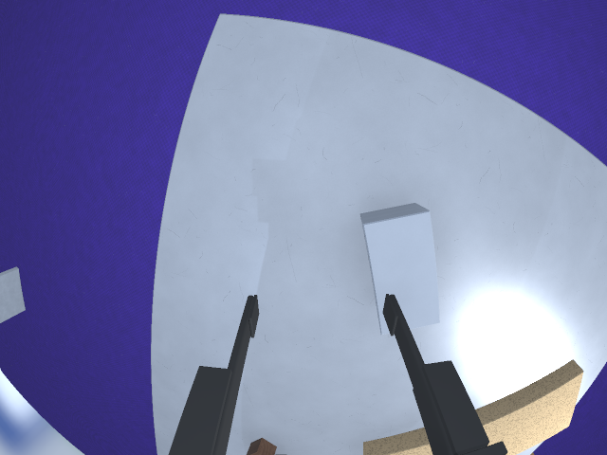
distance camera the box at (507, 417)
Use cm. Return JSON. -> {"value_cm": 19.1}
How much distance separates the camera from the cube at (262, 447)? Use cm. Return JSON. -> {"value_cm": 25.6}
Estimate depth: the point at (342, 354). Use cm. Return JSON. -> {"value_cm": 22.7}
